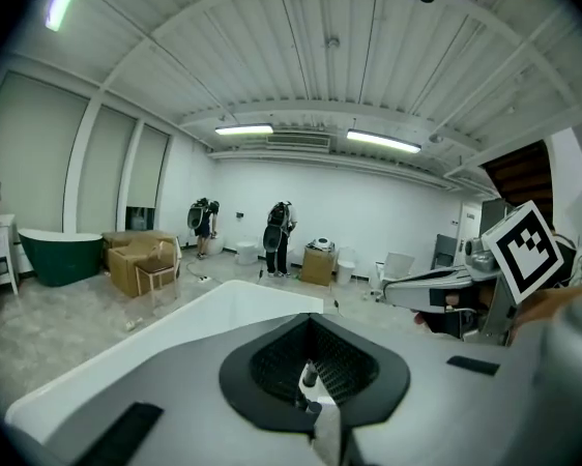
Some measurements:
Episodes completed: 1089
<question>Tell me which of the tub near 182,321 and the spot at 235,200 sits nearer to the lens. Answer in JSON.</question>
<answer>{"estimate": "tub near 182,321"}</answer>
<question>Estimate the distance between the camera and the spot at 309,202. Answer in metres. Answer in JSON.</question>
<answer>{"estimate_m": 3.57}</answer>
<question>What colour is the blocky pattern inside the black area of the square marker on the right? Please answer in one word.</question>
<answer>White</answer>
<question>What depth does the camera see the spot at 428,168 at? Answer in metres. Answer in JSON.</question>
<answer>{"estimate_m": 2.69}</answer>
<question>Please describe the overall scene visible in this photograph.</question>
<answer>The photograph shows a wide, distorted view of a spacious white room with a ribbed ceiling, lit by long ceiling lights. Two people wearing dark backpack-like gear stand near the far wall, among cardboard boxes and white fixtures, while a dark green bathtub stands to the left. A grey device with a dark central opening fills the foreground, and a black-and-white square marker is visible on the right.</answer>
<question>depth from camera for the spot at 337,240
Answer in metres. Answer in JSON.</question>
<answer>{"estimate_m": 3.48}</answer>
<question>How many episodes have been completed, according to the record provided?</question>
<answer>1089 episodes</answer>
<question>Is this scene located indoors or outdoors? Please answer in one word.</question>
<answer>Indoors</answer>
